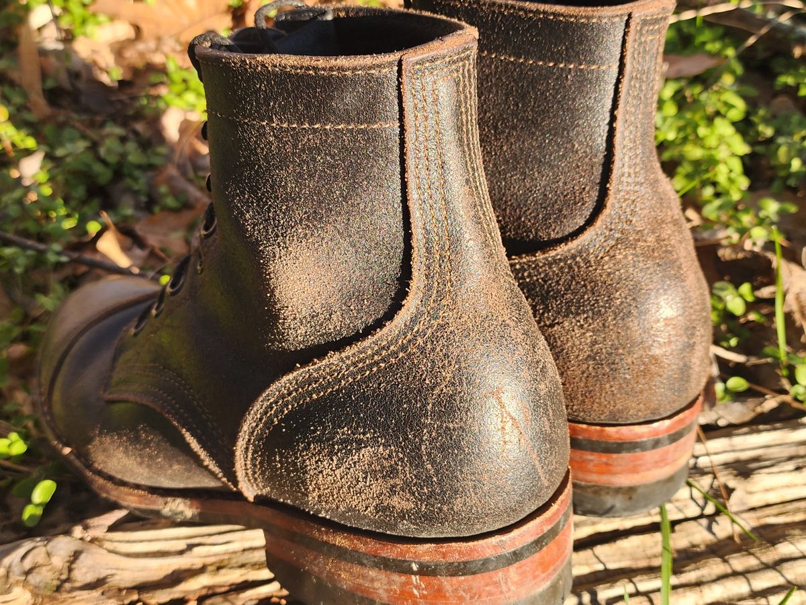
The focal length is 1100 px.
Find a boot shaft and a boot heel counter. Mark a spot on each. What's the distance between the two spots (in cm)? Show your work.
Boot shaft: at (366, 290), depth ~ 34.9 cm
Boot heel counter: at (414, 434), depth ~ 34.9 cm
Difference in the image plane ~ 4.8 cm
Depth difference = 34.9 - 34.9 = 0.0 cm
Straight-line distance = sqrt(difference in the image plane**2 + depth difference**2) = sqrt(4.8**2 + 0.0**2) = 4.8 cm
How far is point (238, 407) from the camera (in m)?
0.378
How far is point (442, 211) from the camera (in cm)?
34.6
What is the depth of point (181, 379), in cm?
40.6
